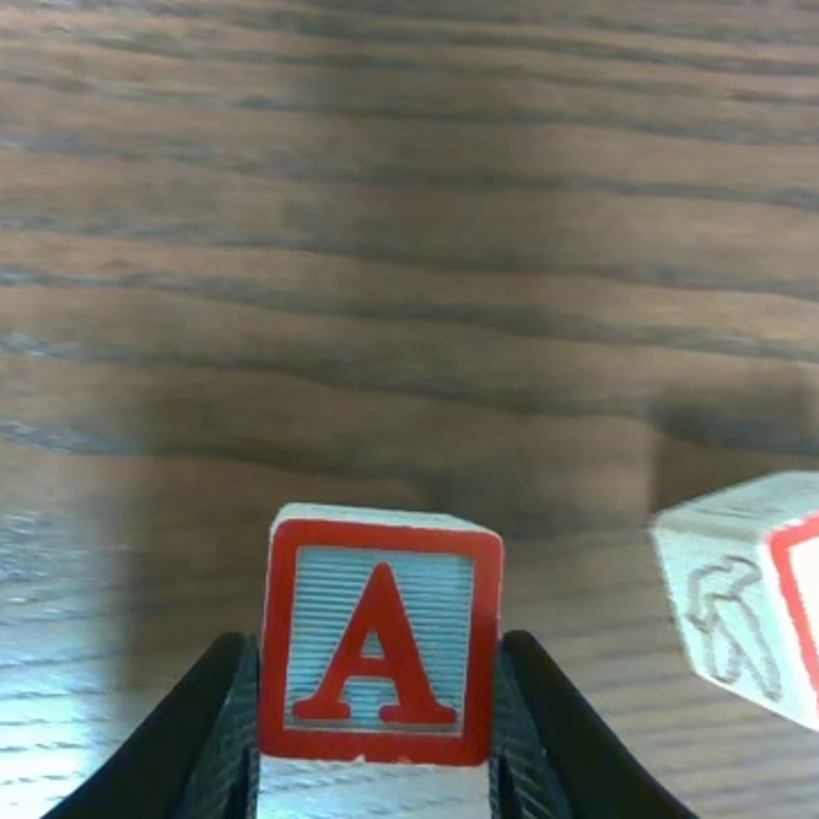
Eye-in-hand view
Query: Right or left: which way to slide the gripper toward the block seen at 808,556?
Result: Right
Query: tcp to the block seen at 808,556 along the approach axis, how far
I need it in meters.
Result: 0.012 meters
